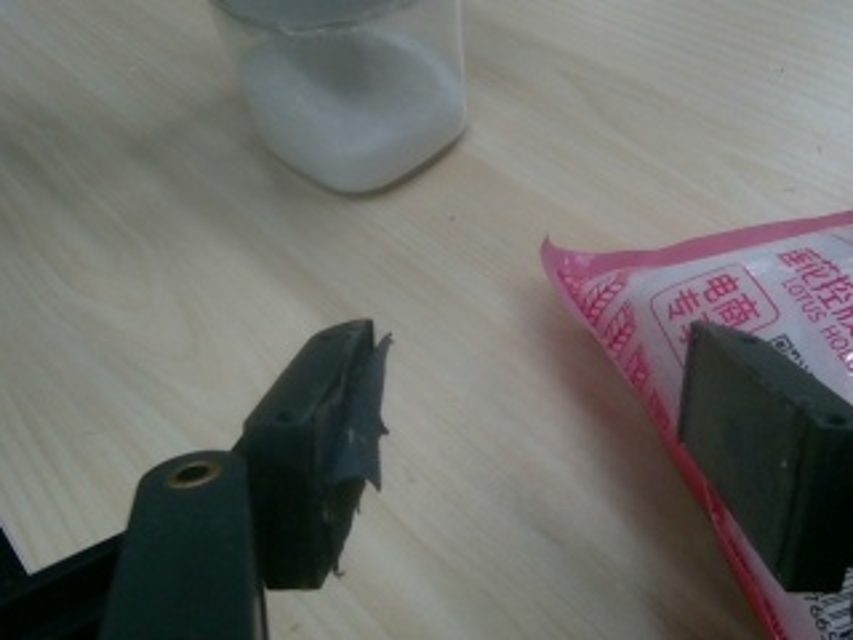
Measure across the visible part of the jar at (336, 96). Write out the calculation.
Physical span ≈ 7.6 cm
Edges: (249, 96), (462, 96)
Apparent span = 462 - 249 = 213 px
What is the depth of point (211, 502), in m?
0.061
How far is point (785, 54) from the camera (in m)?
0.263
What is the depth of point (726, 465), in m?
0.088
